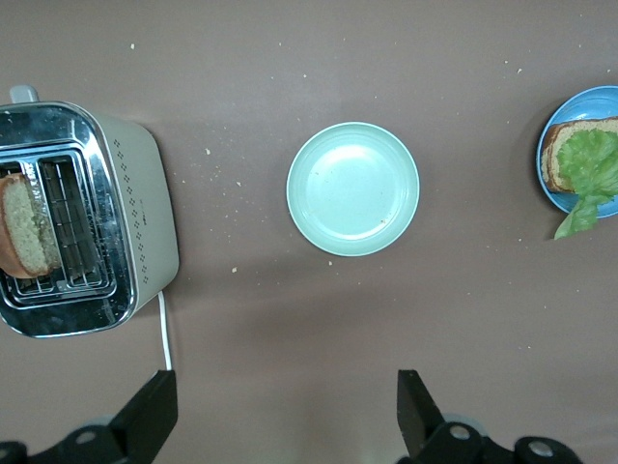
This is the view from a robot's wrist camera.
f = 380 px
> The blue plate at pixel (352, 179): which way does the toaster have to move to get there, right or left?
right
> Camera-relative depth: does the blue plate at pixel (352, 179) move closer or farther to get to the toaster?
closer
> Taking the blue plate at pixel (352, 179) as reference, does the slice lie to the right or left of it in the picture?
left
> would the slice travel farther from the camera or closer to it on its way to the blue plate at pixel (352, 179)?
farther
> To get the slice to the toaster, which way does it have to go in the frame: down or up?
up
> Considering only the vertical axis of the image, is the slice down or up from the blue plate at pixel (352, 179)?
down
